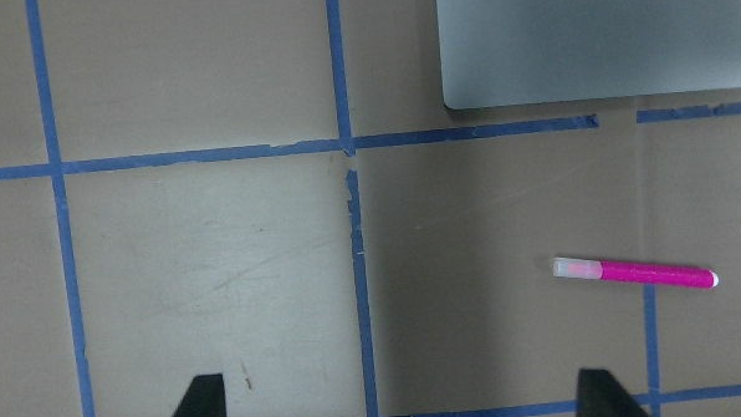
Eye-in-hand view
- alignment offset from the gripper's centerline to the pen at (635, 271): 0.22 metres to the right, then 0.06 metres down
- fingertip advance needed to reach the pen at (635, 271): 0.31 metres
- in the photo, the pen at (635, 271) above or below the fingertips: above
